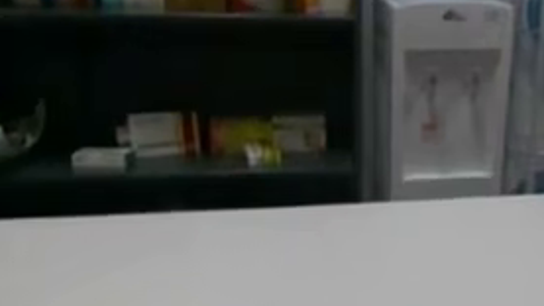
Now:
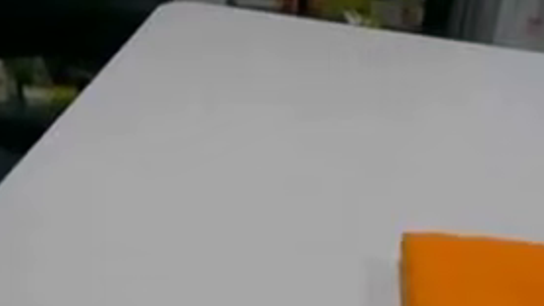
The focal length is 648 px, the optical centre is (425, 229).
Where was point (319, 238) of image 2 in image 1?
out of view
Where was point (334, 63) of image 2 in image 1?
[104, 271]
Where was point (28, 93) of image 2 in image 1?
out of view
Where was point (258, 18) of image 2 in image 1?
[41, 227]
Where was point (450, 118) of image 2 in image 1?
out of view
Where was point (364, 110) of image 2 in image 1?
out of view
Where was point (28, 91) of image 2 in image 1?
out of view
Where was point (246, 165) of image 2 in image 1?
out of view
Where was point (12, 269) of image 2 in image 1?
out of view
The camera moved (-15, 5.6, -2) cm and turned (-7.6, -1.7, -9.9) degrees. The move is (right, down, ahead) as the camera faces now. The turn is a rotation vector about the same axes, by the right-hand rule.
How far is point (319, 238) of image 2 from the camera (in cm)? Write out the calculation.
In image 1: out of view, so can't triangulate
Estimated depth ≈ 31.2 cm
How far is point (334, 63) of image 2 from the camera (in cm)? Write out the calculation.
In image 1: (104, 271)
Lens distortion: small
Corrected for the turn = (104, 271) rotated by (7.6, 1.7, 9.9) degrees = (131, 132)
Parallax in x = 131 - 334 = -203 px
Pixels from centre = 131 - 425 = -294 px
Depth = (focal length · move right - pixels from centre · move ahead) / parallax = (648 · (-15) - (-294) · (-2)) / (-203) = (-9720 - 588) / (-203) = -10308 / (-203) = 50.8 cm
